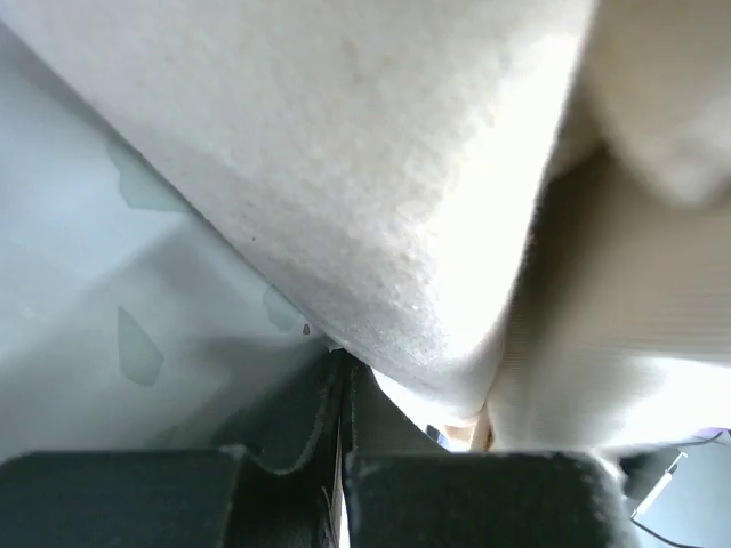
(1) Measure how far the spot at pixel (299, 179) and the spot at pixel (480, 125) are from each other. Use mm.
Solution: roughly 32 mm
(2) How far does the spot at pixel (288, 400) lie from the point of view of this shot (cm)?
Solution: roughly 9.8 cm
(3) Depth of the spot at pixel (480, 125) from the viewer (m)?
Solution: roughly 0.064 m
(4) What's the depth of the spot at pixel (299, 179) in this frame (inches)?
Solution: roughly 3.0 in
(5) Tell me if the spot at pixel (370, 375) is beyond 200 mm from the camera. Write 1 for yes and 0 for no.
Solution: 0
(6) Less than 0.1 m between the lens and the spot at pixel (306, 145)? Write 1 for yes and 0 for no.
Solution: 1
